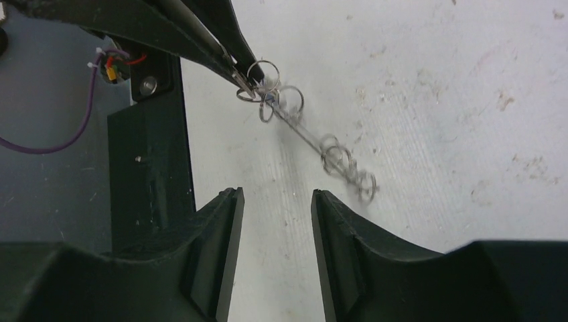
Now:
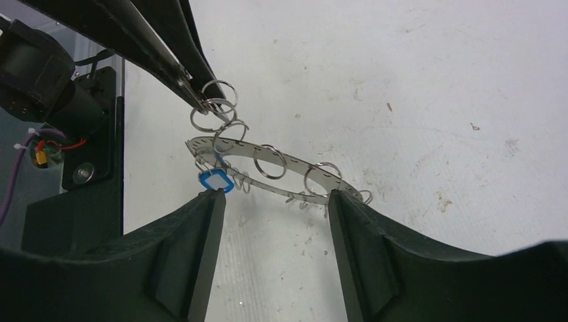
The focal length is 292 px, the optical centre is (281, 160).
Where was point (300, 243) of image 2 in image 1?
[349, 142]
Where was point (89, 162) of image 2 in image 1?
[152, 76]
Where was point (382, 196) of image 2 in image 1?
[435, 97]
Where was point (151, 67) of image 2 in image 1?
moved
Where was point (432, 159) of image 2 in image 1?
[497, 55]
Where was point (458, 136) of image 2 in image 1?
[534, 27]
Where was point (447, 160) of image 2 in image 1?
[515, 55]
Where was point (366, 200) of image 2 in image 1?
[418, 100]
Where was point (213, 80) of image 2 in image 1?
moved
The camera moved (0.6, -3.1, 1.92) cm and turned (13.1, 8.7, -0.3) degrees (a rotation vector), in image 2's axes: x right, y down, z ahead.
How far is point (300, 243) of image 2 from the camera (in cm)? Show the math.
Match in image 1: (349, 142)
Lens distortion: small
With the camera's turn undone = (349, 142) rotated by (-13.1, -8.7, 0.3) degrees = (304, 209)
Shift in y = 209 - 243 = -34 px
Pixels from centre = 209 - 160 = 49 px
Depth = (focal length * move down - pixels from centre * move ahead) / shift = (292 * (-3.1) - 49 * 1.92) / (-34) = (-905.2 - 94.08) / (-34) = -999.28 / (-34) = 29.4 cm
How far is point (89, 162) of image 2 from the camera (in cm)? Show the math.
Match in image 1: (152, 76)
Lens distortion: small
With the camera's turn undone = (152, 76) rotated by (-13.1, -8.7, 0.3) degrees = (102, 140)
Shift in y = 140 - 162 = -22 px
Pixels from centre = 140 - 160 = -20 px
Depth = (focal length * move down - pixels from centre * move ahead) / shift = (292 * (-3.1) - (-20) * 1.92) / (-22) = (-905.2 - (-38.4)) / (-22) = -866.8 / (-22) = 39.4 cm
